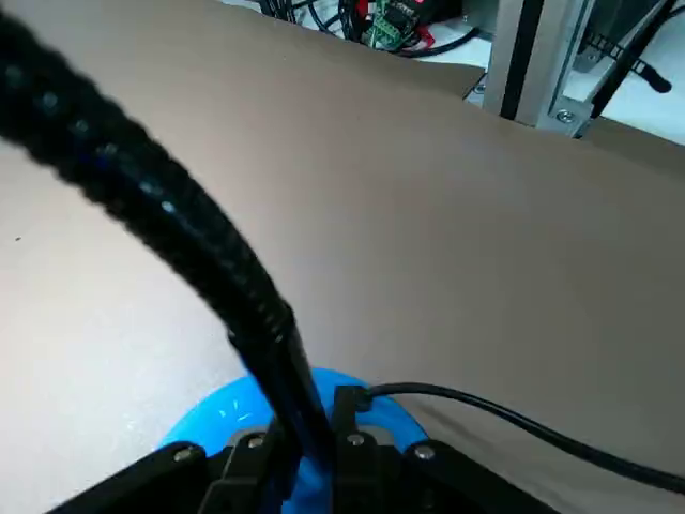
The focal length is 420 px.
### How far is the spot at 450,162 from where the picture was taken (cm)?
approximately 26.3 centimetres

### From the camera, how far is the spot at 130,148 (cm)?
approximately 4.2 centimetres

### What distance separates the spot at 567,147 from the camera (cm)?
approximately 25.5 centimetres

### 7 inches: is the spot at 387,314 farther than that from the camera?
yes

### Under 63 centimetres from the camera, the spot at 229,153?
yes

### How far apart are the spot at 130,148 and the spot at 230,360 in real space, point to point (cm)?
approximately 18.6 centimetres

